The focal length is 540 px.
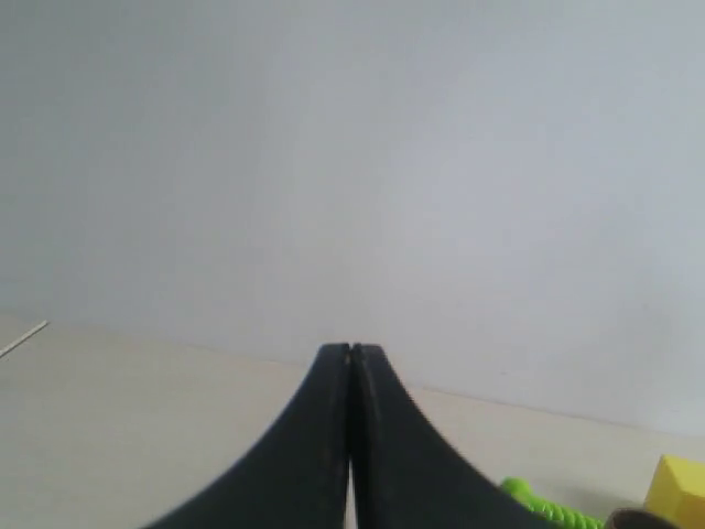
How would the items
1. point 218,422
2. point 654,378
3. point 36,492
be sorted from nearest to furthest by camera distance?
point 36,492 → point 218,422 → point 654,378

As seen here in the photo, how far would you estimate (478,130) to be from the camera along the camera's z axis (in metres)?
0.617

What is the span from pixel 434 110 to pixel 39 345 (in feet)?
1.731

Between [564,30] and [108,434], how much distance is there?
1.999 ft

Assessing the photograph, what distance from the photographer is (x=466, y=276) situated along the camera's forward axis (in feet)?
2.192

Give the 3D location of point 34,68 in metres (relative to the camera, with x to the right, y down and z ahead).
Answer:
(-0.351, -0.190, 0.609)

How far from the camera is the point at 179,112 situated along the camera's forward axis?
2.025 feet

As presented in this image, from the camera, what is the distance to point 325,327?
0.690m

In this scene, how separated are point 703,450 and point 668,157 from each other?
372 mm

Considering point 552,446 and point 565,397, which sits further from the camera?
point 565,397

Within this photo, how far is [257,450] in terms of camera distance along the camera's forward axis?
0.076 metres

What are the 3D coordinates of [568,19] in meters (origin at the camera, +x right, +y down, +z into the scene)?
(0.230, -0.232, 0.577)

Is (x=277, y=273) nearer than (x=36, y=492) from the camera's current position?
No

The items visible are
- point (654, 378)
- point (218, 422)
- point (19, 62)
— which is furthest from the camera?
point (654, 378)

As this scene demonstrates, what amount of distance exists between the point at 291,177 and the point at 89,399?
315mm

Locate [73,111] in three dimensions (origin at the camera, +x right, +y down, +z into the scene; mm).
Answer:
(-315, -145, 622)

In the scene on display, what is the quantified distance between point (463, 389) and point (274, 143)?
0.394 m

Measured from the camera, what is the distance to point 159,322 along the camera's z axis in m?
0.694

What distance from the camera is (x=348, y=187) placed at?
25.14 inches

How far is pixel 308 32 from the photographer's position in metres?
0.585

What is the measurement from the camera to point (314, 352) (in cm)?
69.9

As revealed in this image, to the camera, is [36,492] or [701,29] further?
[701,29]

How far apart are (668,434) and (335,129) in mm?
575
